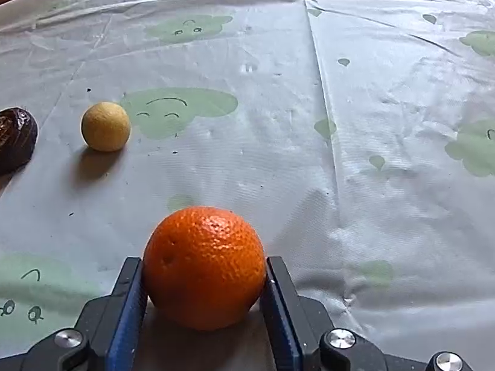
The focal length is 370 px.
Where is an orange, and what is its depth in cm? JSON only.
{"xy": [203, 255], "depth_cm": 9.9}
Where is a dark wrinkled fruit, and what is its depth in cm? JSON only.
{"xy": [2, 146], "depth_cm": 18.0}
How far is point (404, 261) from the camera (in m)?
0.12
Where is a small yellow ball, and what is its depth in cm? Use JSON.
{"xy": [106, 127], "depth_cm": 17.6}
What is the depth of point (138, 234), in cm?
14.8
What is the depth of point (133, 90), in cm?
22.3
